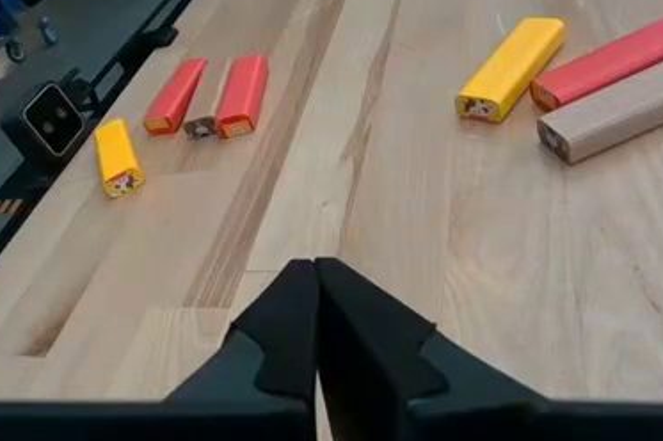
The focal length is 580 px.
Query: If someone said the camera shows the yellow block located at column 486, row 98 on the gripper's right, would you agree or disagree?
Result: agree
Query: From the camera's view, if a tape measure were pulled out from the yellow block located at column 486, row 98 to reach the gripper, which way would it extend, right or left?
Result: left
